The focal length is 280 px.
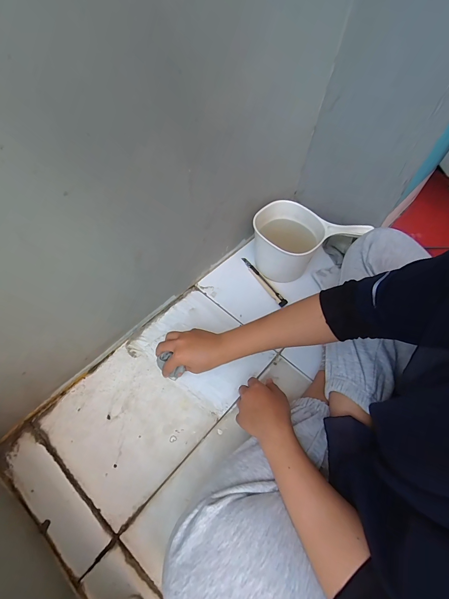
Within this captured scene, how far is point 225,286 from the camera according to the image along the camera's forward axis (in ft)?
2.149

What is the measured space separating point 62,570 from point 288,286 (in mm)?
644

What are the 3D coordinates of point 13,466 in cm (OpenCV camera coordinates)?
(-34.4, 27.7, 45.7)

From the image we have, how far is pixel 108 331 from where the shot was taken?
21.17 inches

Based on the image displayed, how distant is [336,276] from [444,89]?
0.346 meters

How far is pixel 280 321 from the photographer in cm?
41.0

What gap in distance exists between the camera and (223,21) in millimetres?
430

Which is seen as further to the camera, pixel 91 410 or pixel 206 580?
pixel 91 410

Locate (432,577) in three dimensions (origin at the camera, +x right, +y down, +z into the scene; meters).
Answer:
(0.148, 0.198, 0.181)

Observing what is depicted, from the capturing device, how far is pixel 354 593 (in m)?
0.238

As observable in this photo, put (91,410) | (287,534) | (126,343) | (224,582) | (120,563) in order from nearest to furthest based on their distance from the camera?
(224,582) < (287,534) < (120,563) < (91,410) < (126,343)

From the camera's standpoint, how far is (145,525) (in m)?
0.412

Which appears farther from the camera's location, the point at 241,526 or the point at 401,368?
the point at 401,368

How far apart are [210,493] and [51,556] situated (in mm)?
269

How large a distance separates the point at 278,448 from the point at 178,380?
0.248m

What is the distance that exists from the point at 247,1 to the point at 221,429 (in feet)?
1.977

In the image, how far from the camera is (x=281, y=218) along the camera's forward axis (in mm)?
675

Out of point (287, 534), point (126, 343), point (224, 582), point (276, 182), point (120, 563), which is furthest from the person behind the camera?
point (276, 182)

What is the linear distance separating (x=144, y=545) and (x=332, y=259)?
678 mm

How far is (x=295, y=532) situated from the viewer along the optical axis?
30.0 cm

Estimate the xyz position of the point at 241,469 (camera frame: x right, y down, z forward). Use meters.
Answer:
(0.024, 0.225, 0.355)

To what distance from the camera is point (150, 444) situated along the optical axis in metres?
0.473

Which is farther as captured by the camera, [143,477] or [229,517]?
[143,477]
